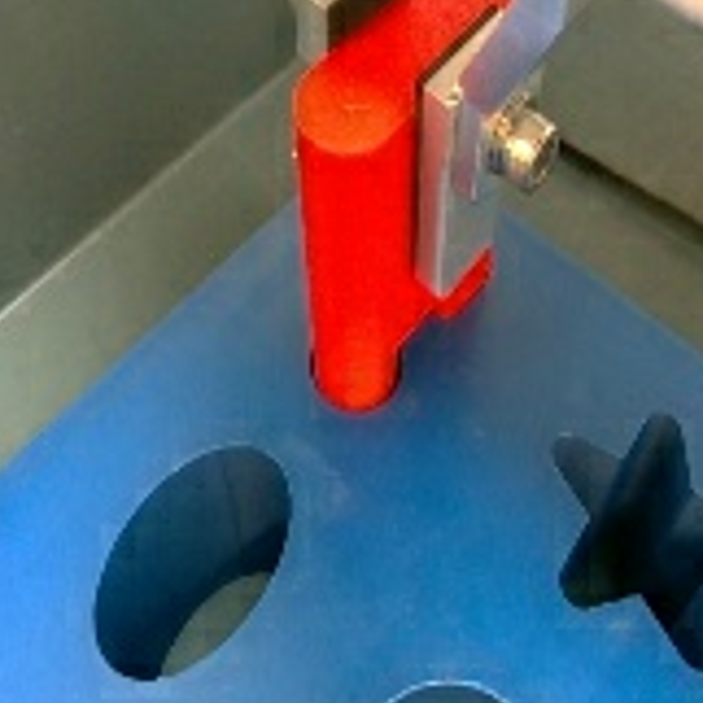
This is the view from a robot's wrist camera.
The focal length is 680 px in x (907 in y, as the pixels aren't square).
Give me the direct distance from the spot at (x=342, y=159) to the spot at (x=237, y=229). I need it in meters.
0.148m.

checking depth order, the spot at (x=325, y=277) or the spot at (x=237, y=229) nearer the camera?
The spot at (x=325, y=277).

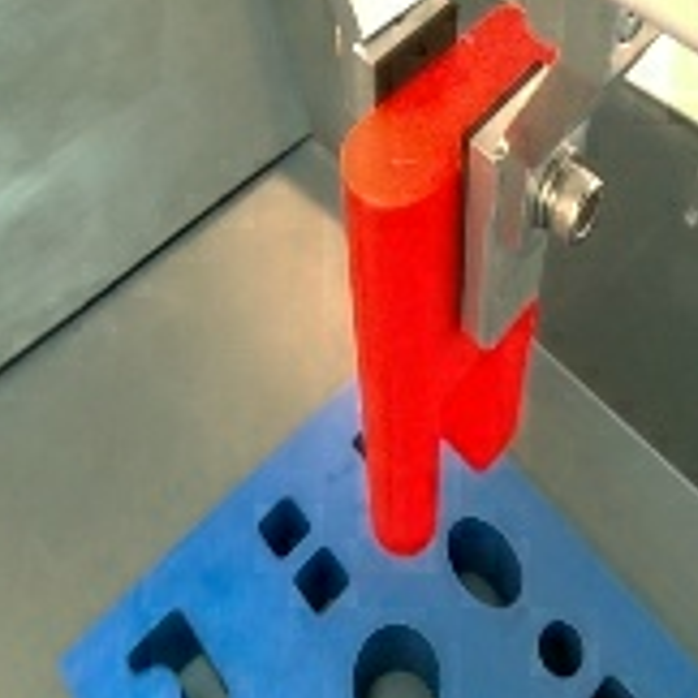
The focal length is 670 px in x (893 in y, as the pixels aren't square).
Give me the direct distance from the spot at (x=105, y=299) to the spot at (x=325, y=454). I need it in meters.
0.233m.

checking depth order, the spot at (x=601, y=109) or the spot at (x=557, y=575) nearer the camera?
The spot at (x=557, y=575).

